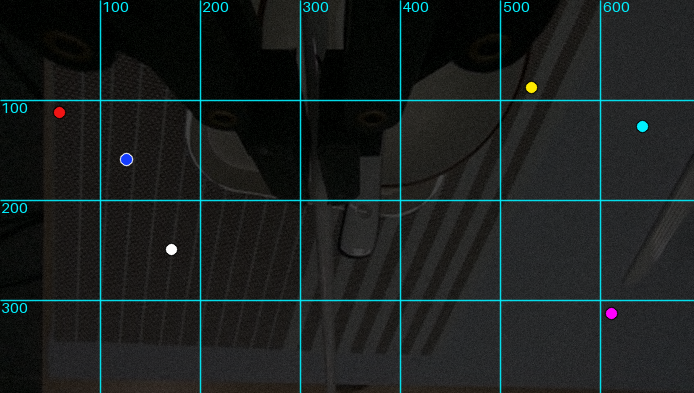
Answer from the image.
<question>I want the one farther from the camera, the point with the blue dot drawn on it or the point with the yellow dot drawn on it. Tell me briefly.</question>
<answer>Probably the point with the yellow dot drawn on it.</answer>
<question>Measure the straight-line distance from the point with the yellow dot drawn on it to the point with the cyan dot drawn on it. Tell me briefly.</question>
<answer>Roughly 11.3 centimeters.</answer>
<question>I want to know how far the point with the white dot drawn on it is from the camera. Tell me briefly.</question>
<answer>I'd estimate 22.4 centimeters.</answer>
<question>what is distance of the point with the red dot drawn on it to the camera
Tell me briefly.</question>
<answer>It's about 18.0 centimeters away.</answer>
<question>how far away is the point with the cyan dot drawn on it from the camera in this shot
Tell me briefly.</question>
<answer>It's roughly 27.2 centimeters from the lens.</answer>
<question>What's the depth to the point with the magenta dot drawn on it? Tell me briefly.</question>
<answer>Estimated at 36.2 centimeters.</answer>
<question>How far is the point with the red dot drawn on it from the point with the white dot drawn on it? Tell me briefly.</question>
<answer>Somewhere around 9.5 centimeters.</answer>
